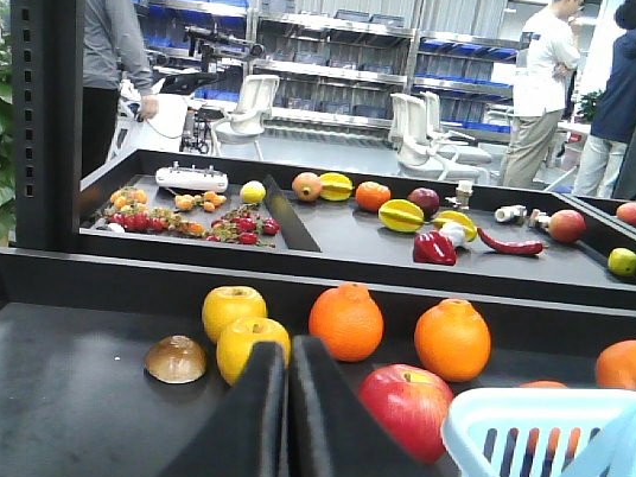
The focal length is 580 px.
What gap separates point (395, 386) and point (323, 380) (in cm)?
46.9

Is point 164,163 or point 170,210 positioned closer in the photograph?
point 170,210

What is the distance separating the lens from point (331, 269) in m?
0.88

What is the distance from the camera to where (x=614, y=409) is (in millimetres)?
434

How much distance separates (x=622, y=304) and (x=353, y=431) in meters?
0.98

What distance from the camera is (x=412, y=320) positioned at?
31.33 inches

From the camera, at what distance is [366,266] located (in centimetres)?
88.3

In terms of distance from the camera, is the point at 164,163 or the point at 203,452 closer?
the point at 203,452

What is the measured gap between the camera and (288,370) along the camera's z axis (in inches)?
4.05

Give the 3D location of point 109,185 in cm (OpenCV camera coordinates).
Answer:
(-43.2, -11.0, 119.5)

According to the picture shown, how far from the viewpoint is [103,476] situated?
48.4 cm

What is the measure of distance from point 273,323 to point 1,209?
1604 millimetres

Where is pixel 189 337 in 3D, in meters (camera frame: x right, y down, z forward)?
(-0.160, 0.123, 0.722)

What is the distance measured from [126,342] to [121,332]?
0.080 feet

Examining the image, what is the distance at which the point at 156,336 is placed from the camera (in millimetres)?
714

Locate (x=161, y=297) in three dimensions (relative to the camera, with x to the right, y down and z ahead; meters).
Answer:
(-0.205, 0.077, 0.760)

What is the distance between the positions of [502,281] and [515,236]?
49.4 cm

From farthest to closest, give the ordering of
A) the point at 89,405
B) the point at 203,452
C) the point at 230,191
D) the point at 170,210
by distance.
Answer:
the point at 230,191 > the point at 170,210 > the point at 89,405 > the point at 203,452

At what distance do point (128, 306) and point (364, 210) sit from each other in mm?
760

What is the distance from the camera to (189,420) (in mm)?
572

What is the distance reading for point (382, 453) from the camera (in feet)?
0.25

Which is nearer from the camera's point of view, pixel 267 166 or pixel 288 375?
pixel 288 375

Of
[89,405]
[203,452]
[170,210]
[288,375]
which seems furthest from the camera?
[170,210]
